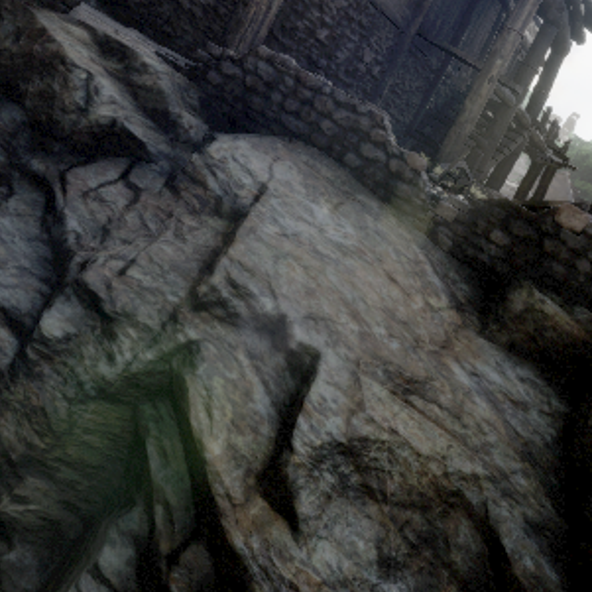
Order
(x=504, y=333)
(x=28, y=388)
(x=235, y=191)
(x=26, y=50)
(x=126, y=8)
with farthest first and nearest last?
1. (x=126, y=8)
2. (x=26, y=50)
3. (x=235, y=191)
4. (x=504, y=333)
5. (x=28, y=388)

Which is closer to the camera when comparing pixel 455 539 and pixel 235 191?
pixel 455 539

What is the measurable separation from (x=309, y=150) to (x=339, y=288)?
2023 millimetres

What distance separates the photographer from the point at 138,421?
525 centimetres

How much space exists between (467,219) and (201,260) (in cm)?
267

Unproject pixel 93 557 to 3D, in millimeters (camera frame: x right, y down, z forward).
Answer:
(-1448, 1895, 4828)

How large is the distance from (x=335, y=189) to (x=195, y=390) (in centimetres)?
272

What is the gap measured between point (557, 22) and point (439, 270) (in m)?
10.8

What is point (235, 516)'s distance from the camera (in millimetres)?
4258

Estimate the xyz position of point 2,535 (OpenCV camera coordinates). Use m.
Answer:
(-2.39, 1.97, 5.53)

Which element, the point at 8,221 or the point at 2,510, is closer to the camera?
the point at 2,510

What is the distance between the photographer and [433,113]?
1658cm

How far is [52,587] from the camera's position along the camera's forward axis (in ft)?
16.7

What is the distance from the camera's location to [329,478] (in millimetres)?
4402

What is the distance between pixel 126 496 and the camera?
5.26 m

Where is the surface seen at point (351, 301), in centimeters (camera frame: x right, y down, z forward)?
(50, 4, 541)

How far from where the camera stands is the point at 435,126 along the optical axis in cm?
1605

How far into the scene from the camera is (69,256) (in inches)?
227

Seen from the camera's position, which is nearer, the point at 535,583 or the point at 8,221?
the point at 535,583

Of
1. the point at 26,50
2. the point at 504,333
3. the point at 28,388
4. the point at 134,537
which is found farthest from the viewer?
the point at 26,50

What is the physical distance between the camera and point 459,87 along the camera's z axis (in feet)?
56.1

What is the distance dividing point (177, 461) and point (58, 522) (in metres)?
1.32

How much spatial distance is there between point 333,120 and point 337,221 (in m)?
1.38
